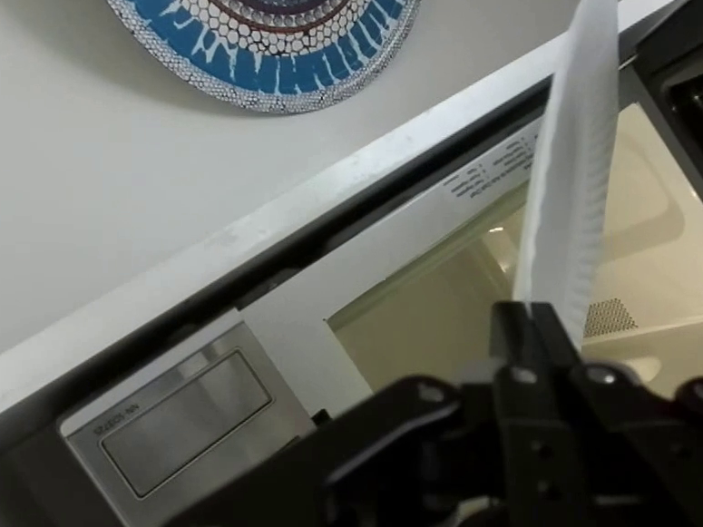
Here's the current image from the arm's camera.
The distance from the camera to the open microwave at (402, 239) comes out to 396mm.
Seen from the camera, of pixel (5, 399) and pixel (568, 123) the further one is pixel (5, 399).
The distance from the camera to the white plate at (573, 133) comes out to 172mm.
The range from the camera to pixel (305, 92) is 763mm.
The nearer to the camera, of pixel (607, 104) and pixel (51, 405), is pixel (607, 104).
